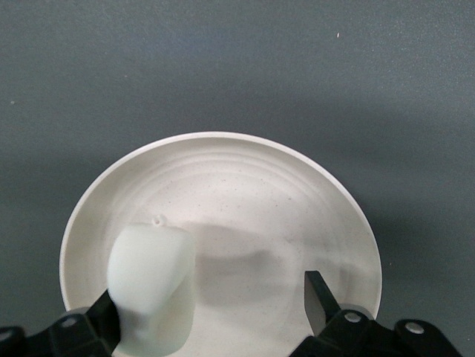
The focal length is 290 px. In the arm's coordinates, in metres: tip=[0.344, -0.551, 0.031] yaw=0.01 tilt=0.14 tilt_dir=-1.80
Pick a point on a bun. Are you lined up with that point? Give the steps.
Bun: pixel (152, 285)
Spot straight below the gripper: (226, 264)
Offset right in the picture ≈ -0.027 m
Offset up in the picture ≈ 0.023 m (as if seen from straight overhead; perspective puts the point's pixel below the landing spot)
Picture right, in the arm's axes = (cos(yaw), sin(yaw)) = (cos(0.01), sin(0.01)) = (1.000, 0.010)
Picture up, in the arm's axes = (-sin(yaw), cos(yaw)) = (-0.010, 1.000)
Move = offset right · picture right + offset up · picture up = -0.027 · (1.000, 0.010) + 0.023 · (-0.010, 1.000) = (-0.027, 0.023) m
Goal = tip + move = (0.344, -0.551) + (-0.027, 0.023) = (0.317, -0.528) m
Length of the move = √((-0.027)² + 0.023²) = 0.035 m
Lined up (within 0.02 m)? 0.035 ≥ 0.02, so no
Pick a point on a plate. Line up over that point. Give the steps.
Plate: pixel (245, 201)
Spot straight below the gripper: (226, 264)
Offset right in the picture ≈ 0.013 m
Offset up in the picture ≈ 0.043 m
Picture right, in the arm's axes = (cos(yaw), sin(yaw)) = (cos(0.01), sin(0.01)) = (1.000, 0.010)
Picture up, in the arm's axes = (-sin(yaw), cos(yaw)) = (-0.010, 1.000)
Move = offset right · picture right + offset up · picture up = 0.013 · (1.000, 0.010) + 0.043 · (-0.010, 1.000) = (0.013, 0.043) m
Goal = tip + move = (0.344, -0.551) + (0.013, 0.043) = (0.357, -0.508) m
Length of the move = √(0.013² + 0.043²) = 0.045 m
Lined up to begin with (within 0.02 m)? 0.045 ≥ 0.02, so no
